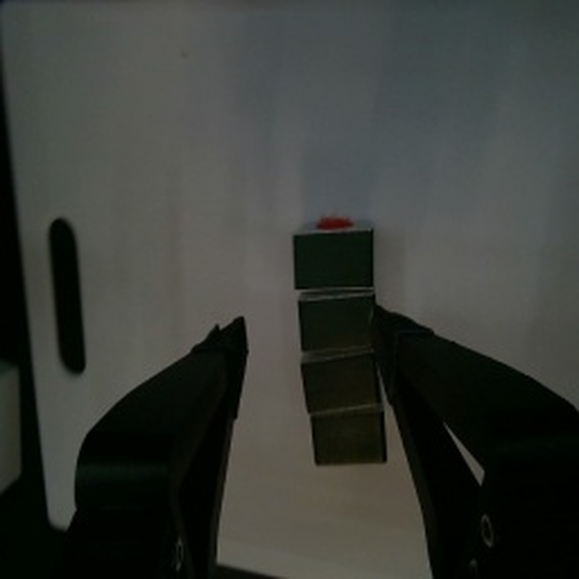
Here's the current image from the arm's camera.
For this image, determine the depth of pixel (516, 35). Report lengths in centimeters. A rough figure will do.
17 centimeters.
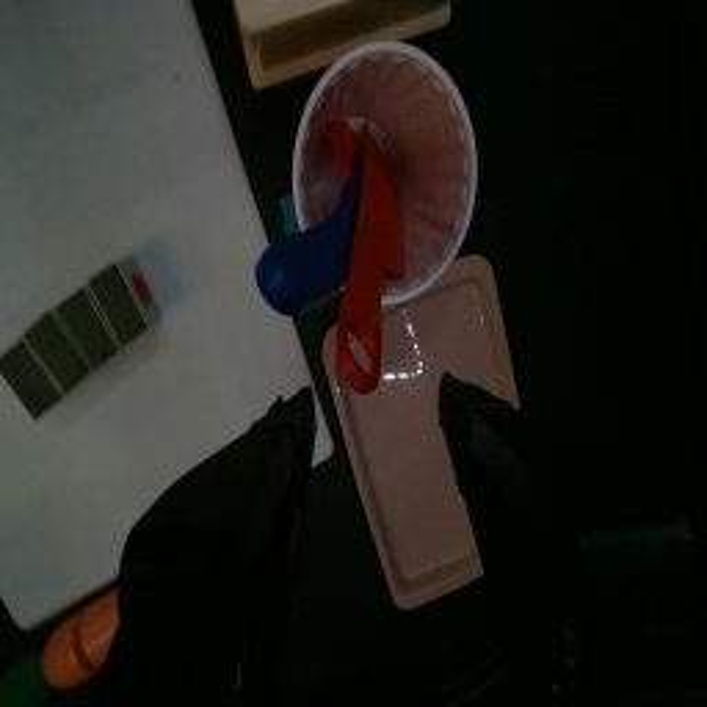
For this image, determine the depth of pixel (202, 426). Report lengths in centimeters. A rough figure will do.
34 centimeters.
